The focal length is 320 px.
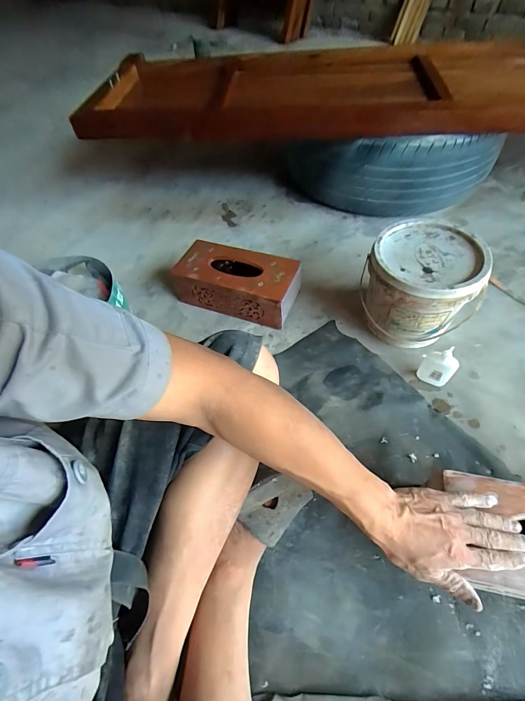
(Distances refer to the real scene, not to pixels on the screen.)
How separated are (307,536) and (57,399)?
0.42 meters

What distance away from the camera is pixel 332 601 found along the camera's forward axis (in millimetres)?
434

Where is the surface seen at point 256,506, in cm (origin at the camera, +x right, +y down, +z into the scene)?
(-0.9, 21.1, 44.1)

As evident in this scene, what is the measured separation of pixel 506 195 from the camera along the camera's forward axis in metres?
0.91

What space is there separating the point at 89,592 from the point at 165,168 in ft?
4.40

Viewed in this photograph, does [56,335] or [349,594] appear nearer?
[56,335]

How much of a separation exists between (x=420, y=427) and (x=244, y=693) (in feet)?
1.40

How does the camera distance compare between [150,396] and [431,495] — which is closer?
[150,396]

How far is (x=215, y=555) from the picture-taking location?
0.39 metres

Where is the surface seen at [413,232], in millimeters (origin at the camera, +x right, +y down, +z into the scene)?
(279, -218, 600)

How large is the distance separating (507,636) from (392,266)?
0.53 meters

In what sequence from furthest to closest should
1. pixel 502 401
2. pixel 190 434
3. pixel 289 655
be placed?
pixel 502 401, pixel 289 655, pixel 190 434

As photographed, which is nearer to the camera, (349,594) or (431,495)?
(431,495)

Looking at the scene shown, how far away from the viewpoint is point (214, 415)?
28.5 centimetres

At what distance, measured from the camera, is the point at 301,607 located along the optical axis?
0.43 m

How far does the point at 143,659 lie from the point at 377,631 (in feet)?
0.93

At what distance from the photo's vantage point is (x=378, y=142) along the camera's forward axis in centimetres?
73.0

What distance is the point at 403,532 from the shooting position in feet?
1.13

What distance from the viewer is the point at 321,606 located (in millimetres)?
431

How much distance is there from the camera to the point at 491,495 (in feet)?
1.33

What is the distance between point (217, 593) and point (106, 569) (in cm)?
20.0

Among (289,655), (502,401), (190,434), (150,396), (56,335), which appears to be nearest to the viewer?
(56,335)

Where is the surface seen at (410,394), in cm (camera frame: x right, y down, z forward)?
(27.3, 8.1, 59.8)
